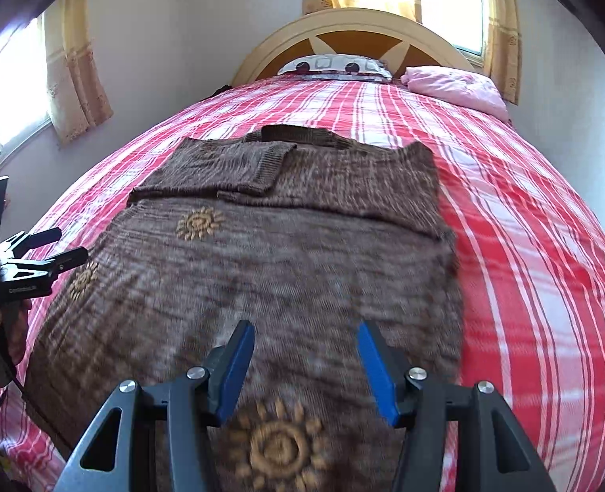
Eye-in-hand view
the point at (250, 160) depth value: 0.317 meters
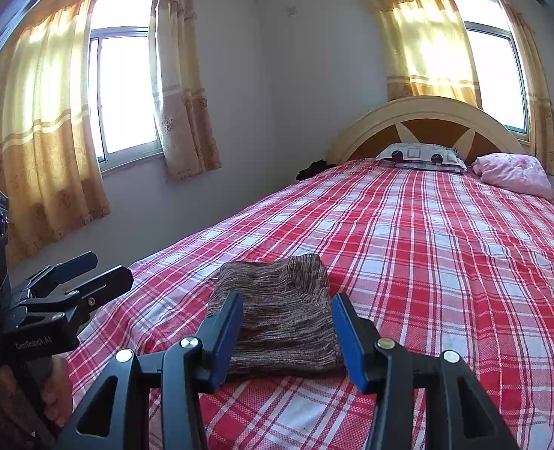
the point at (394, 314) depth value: 0.309 meters
